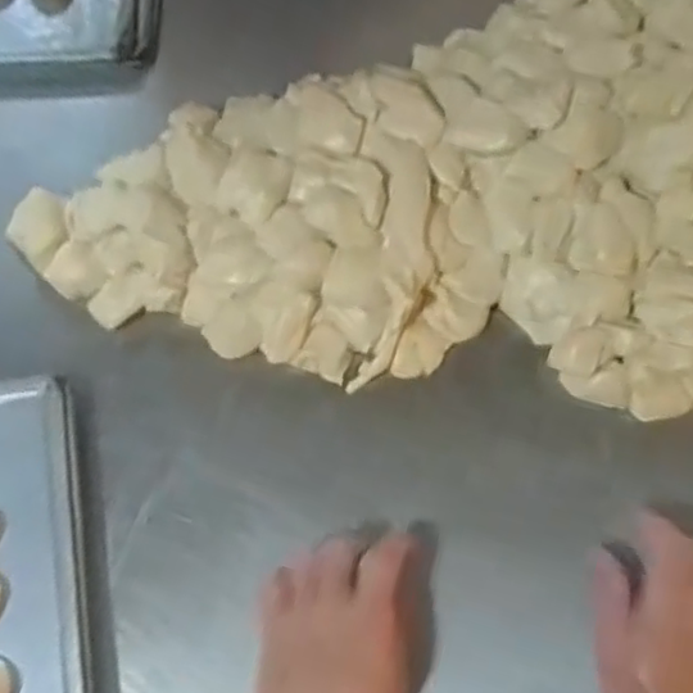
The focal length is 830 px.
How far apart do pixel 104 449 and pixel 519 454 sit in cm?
29.1

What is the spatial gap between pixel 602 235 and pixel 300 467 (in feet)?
0.889

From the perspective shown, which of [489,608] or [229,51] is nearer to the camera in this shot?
[489,608]

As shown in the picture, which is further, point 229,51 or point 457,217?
point 229,51

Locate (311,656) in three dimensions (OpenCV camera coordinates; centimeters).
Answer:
(-2.0, 17.9, 47.1)

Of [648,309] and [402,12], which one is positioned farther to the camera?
[402,12]

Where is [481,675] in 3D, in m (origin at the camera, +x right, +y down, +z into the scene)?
(0.092, 0.224, 0.550)

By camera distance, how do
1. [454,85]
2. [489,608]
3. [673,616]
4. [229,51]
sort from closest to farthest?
[673,616], [489,608], [454,85], [229,51]

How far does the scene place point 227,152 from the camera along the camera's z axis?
62.4 cm

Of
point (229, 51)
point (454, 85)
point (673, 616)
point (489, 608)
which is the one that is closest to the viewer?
point (673, 616)

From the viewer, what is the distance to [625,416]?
1.872ft

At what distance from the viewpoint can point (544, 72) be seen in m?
0.596

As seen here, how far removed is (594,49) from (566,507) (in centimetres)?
33.9

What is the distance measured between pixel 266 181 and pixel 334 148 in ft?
0.182

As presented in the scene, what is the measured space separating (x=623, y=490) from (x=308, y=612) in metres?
0.235

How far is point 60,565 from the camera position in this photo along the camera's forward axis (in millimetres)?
535

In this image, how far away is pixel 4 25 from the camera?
68.7 centimetres

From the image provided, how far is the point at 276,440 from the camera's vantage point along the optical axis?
1.940 ft

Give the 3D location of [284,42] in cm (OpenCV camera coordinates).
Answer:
(-5.3, -26.0, 72.4)

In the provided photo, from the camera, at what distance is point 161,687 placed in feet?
1.752

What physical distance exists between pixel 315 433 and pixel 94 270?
0.203 metres

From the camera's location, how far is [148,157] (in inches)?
24.85

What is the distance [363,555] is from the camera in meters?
0.509
